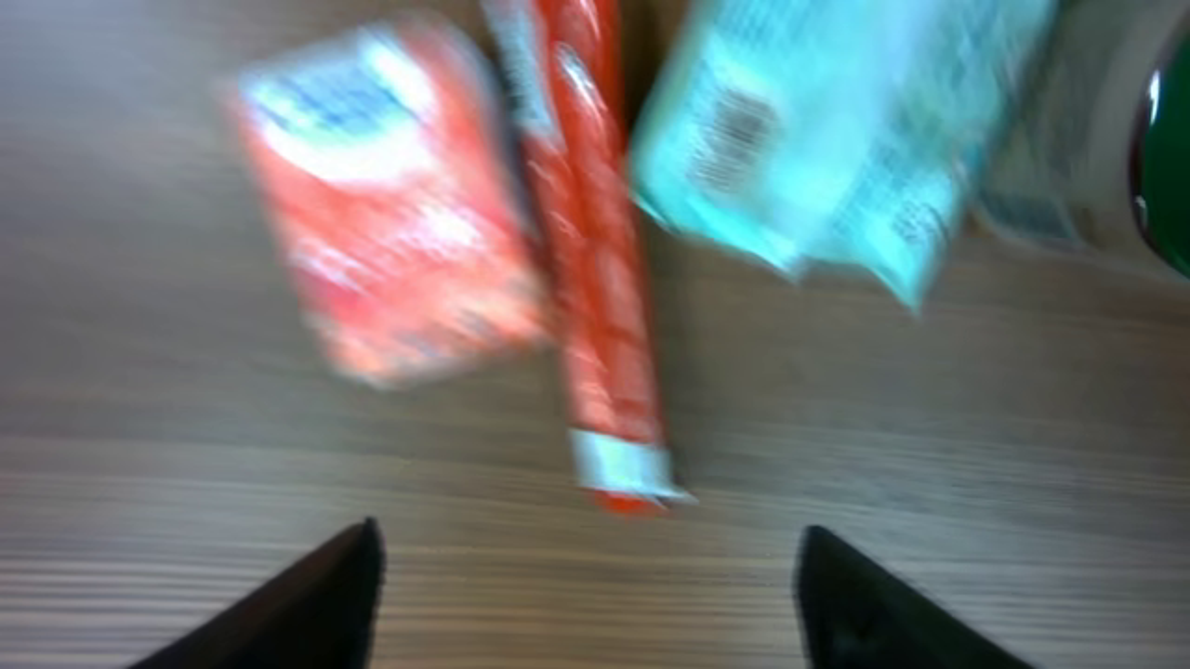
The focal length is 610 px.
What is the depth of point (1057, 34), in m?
0.125
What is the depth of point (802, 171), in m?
0.142
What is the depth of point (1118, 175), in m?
0.111
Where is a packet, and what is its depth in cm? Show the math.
Location: (828, 103)
Opposite edges: (681, 44), (982, 161)
Size in pixels = √((982 − 681)² + (161 − 44)²) = 323 px
Physical size ≈ 7.5 cm
Distance = focal length × physical size ÷ size in pixels = 610 × 7.5 ÷ 323 = 14.2 cm
